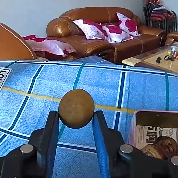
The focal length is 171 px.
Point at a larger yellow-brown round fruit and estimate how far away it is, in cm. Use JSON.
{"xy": [76, 108], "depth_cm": 11.5}
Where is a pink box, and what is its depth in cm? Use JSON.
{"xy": [155, 115], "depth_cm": 21.0}
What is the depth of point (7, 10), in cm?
206.5
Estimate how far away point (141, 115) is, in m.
0.21
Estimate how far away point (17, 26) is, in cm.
222.8
